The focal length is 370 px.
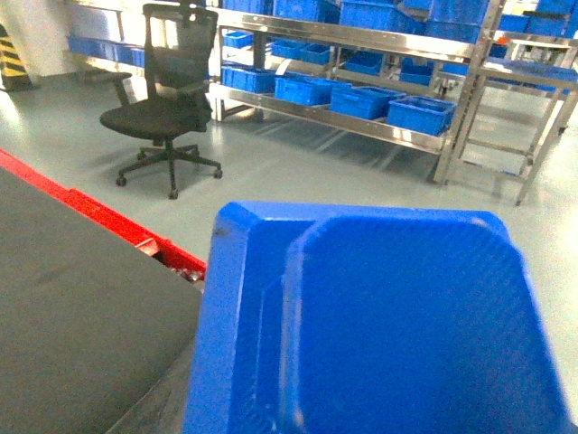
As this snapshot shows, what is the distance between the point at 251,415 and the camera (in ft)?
0.226

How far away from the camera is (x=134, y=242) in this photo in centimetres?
53.1

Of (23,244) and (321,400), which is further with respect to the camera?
(23,244)

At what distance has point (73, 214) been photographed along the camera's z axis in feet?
1.863

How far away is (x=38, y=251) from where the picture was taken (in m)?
0.490

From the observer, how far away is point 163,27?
2177 mm

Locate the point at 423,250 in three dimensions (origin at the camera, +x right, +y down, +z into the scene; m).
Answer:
(0.026, 0.005, 0.075)

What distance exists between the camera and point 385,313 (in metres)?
0.075

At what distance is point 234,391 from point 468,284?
5.2cm

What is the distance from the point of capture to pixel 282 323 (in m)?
0.068

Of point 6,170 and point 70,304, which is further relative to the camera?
point 6,170

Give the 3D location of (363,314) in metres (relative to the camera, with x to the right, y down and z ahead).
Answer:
(0.013, 0.018, 0.073)

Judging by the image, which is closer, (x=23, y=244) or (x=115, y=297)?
(x=115, y=297)

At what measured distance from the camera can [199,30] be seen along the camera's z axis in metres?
2.116

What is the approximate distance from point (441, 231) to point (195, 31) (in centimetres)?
242.9

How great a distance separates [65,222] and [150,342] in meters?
0.281

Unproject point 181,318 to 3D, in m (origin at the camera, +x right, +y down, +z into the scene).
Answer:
(-0.137, 0.108, 0.426)

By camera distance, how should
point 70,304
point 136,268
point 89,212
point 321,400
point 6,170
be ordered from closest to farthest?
point 321,400, point 70,304, point 136,268, point 89,212, point 6,170

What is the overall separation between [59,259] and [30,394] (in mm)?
199

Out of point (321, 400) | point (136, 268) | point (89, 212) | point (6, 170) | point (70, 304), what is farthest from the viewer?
point (6, 170)

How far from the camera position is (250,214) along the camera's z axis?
0.090 metres

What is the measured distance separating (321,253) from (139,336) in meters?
0.390

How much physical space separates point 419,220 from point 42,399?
39.5 centimetres
